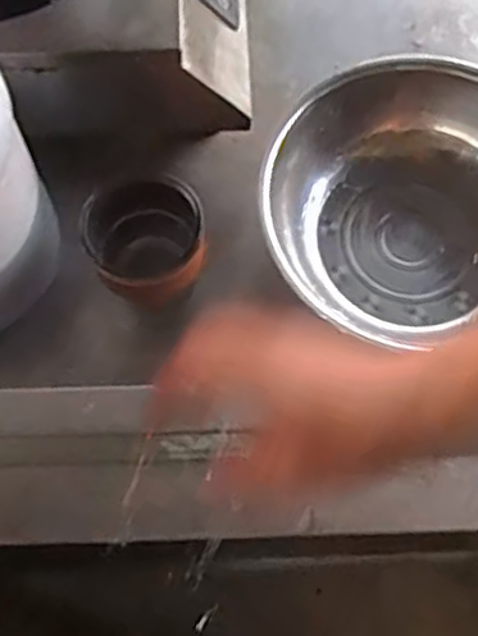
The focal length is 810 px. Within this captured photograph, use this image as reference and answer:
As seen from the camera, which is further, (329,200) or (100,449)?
(329,200)

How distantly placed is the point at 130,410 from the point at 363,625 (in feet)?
1.32

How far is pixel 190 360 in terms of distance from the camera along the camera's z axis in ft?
1.46

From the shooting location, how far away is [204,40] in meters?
0.63

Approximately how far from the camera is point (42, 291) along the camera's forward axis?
65.7 cm

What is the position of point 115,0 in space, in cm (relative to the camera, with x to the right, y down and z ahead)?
(-9.3, -24.1, 60.4)

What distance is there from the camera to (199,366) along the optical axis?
442 millimetres

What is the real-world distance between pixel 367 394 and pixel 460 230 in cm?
36.6

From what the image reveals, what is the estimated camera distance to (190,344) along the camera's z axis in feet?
1.47

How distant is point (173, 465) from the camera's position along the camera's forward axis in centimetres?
54.8

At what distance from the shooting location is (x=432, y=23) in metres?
0.78

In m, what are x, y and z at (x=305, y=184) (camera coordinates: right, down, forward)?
(0.058, -0.116, 0.694)

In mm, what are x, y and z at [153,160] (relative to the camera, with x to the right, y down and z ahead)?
(-77, -143, 725)

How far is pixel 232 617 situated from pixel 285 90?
1.659ft

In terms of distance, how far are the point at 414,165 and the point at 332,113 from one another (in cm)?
8.5

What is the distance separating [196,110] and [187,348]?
29.1cm

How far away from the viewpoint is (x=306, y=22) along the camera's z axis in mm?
772

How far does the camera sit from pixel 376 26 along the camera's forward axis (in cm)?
78.1

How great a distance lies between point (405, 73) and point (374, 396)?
395 mm
